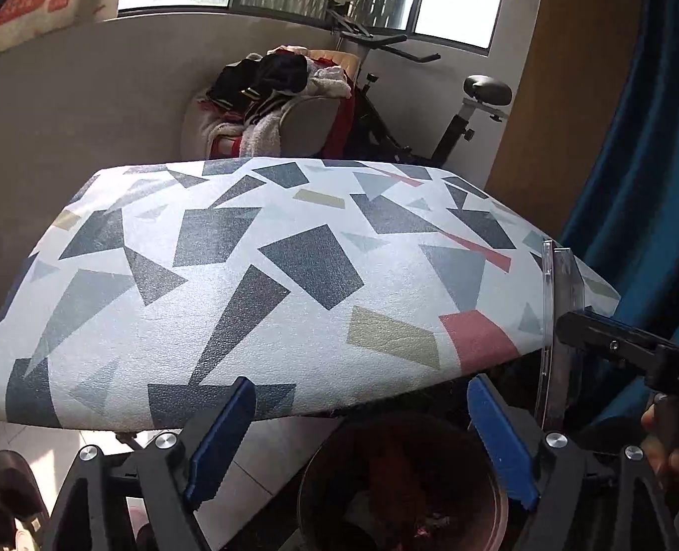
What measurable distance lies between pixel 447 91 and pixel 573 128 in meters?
0.813

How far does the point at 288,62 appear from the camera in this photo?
33.18 inches

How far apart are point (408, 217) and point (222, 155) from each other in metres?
0.828

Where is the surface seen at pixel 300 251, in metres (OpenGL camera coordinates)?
(-0.046, 0.029, -0.363)

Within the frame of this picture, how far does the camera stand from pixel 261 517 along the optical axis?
46.9cm

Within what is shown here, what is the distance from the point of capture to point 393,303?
0.310m

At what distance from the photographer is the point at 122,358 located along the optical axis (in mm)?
206

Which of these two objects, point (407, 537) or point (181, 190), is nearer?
point (407, 537)

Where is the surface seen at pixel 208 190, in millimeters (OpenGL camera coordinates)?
(-223, 146, -476)

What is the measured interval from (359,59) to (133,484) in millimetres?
1418

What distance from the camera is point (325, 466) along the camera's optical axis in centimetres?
32.4

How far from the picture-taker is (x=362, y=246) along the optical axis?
390 millimetres

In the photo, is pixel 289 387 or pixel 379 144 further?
pixel 379 144

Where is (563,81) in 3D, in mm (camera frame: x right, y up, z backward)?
(592, 550, -540)

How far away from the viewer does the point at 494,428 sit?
0.263 feet

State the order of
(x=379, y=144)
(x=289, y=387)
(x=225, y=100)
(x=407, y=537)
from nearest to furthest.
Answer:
1. (x=289, y=387)
2. (x=407, y=537)
3. (x=225, y=100)
4. (x=379, y=144)

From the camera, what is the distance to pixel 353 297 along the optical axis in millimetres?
310

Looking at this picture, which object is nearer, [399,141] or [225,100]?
[225,100]

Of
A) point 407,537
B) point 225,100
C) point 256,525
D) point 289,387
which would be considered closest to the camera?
point 289,387

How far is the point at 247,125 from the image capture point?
0.973 meters

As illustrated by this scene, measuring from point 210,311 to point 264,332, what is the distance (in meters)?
0.058

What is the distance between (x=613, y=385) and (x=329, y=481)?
1.579ft

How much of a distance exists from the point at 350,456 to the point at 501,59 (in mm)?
1582
